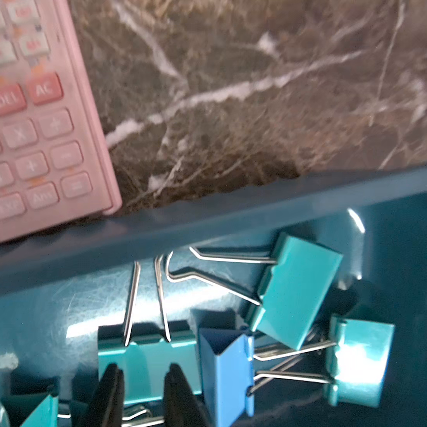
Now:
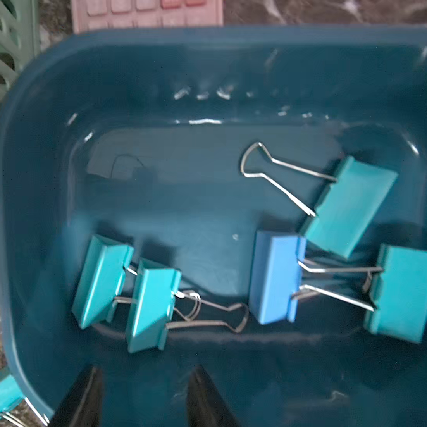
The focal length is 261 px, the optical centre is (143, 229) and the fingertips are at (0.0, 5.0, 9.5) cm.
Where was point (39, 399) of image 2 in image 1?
out of view
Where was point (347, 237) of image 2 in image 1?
[299, 327]
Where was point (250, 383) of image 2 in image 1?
out of view
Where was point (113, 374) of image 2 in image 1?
out of view
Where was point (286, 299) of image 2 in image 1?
[242, 396]
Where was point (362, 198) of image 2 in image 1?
[310, 284]
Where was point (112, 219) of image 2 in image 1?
[25, 365]
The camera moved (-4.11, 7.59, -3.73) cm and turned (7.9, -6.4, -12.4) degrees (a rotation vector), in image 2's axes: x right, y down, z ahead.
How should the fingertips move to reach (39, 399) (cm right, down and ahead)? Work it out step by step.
In image 1: out of view, so can't triangulate
Depth ~ 12.1 cm
Right of the camera ~ -4.8 cm
Down from the camera ~ 7.4 cm
Offset = (right, down, depth) - fingertips = (-4.8, 7.4, 12.1) - (0.0, 5.0, 9.5) = (-4.8, 2.4, 2.6) cm
Between the fingers? no
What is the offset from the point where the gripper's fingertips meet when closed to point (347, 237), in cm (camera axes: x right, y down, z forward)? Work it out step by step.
In image 1: (299, 327)
Lens distortion: small
With the camera's turn undone = (299, 327) rotated by (-7.9, 6.4, 12.4) degrees = (322, 421)
Parallax in y = 421 - 237 = 184 px
Pixels from centre = 421 - 229 = 192 px
Depth = (focal length * move down - pixels from centre * move ahead) / parallax = (261 * 7.59 - 192 * (-3.73)) / 184 = (1980.99 - (-716.16)) / 184 = 2697.15 / 184 = 14.7 cm
Right of the camera = (x - centre x) * depth / focal length = (347 - 143) * 14.7 / 261 = 11.5 cm
Down from the camera = (y - centre y) * depth / focal length = (237 - 229) * 14.7 / 261 = 0.5 cm
Offset = (right, down, depth) - fingertips = (11.5, 0.5, 14.7) - (0.0, 5.0, 9.5) = (11.5, -4.5, 5.2) cm
Between the fingers? no
